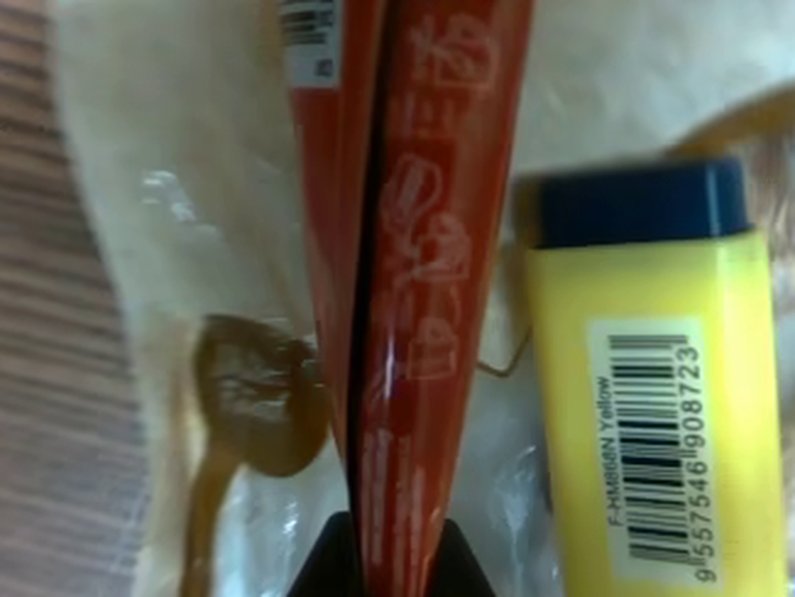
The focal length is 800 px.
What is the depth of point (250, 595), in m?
0.127
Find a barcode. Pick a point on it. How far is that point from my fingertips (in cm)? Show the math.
Where the fingertips would meet: at (401, 559), depth ≈ 9.5 cm
Barcode: at (647, 353), depth ≈ 8.3 cm
Forward = object depth - fingertip depth = 8.3 - 9.5 = -1.2 cm
Right of the fingertips ≈ 2.6 cm
Down from the fingertips ≈ -2.6 cm
Total distance = sqrt(forward^2 + right^2 + down^2) = sqrt((-1.2)^2 + 2.6^2 + (-2.6)^2) = 3.9 cm
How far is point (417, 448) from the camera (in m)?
0.075
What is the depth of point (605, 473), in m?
0.086
